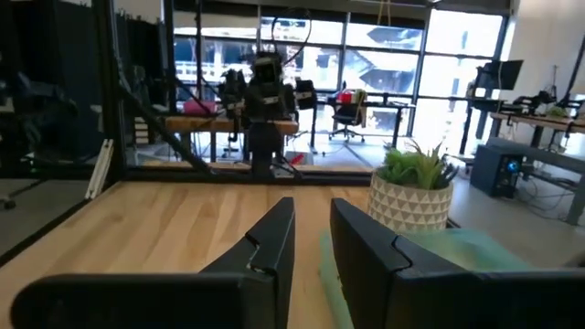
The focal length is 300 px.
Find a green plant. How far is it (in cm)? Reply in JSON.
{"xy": [417, 169], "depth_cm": 46.2}
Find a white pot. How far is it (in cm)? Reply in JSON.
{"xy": [411, 209], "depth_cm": 45.2}
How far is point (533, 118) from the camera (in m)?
3.066
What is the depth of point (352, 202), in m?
0.697
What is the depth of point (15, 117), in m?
0.698
